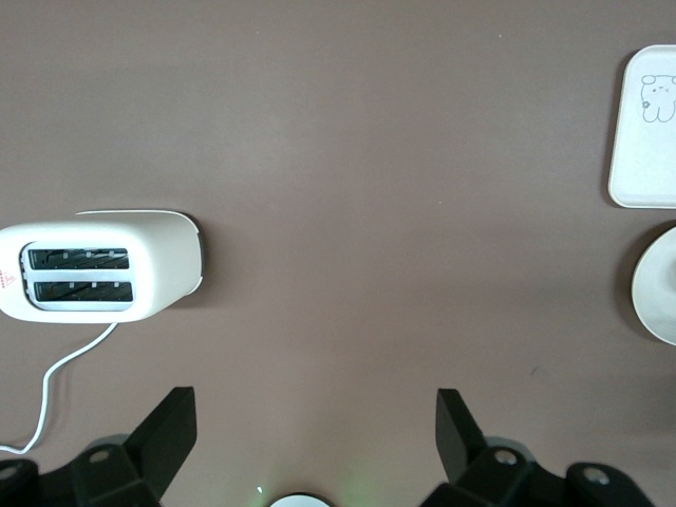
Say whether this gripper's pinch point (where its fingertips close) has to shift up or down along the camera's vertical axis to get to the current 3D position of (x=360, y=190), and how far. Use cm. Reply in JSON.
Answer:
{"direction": "up", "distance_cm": 16.4}

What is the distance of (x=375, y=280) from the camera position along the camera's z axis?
0.65 meters

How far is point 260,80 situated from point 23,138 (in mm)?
388

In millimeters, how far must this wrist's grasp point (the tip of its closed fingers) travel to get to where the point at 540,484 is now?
87

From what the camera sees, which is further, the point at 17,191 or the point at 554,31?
the point at 17,191

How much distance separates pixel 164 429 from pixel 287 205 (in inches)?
20.72

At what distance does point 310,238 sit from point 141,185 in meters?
0.28

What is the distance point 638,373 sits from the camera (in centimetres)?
65.2

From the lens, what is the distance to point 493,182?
1.995 ft

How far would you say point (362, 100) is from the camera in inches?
23.48

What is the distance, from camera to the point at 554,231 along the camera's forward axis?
0.62 meters

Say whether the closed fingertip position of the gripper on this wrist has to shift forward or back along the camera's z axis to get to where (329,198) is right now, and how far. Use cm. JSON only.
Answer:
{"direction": "forward", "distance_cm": 46.2}

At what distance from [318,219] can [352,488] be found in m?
0.48

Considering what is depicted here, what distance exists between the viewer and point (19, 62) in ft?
2.02

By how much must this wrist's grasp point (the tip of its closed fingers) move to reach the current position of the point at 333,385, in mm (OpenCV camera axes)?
(-3, 150, 521)

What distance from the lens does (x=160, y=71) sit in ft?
1.98

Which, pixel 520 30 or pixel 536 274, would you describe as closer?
pixel 520 30

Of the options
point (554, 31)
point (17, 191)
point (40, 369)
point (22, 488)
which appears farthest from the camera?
point (40, 369)

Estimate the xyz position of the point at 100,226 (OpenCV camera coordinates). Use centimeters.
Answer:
(-30.3, -4.0, 51.2)

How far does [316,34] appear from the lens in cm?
58.3

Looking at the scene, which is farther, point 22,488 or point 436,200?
point 436,200

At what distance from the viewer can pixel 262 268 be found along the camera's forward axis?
25.74 inches

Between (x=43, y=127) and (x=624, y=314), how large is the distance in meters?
0.95

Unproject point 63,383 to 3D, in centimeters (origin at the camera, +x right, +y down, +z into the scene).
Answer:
(-48.9, 22.2, 71.5)

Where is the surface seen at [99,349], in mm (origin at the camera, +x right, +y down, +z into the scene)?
(-415, 157, 698)

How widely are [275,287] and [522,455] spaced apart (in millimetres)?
574

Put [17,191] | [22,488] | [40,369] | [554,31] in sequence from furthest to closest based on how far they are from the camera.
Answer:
1. [40,369]
2. [17,191]
3. [554,31]
4. [22,488]
